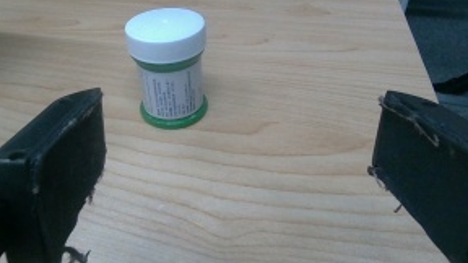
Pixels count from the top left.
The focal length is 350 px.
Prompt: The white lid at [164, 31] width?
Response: About 3.7cm.

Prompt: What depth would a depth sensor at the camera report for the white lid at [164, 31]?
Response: 16.8cm, roughly.

